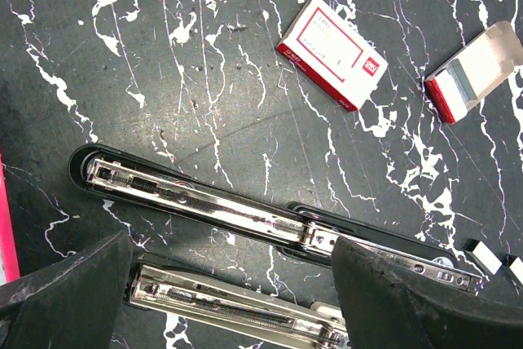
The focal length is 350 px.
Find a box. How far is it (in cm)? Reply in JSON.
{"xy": [323, 46], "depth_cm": 22.4}
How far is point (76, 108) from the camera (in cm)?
20.1
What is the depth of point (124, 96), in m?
0.21
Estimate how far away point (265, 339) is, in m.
0.22
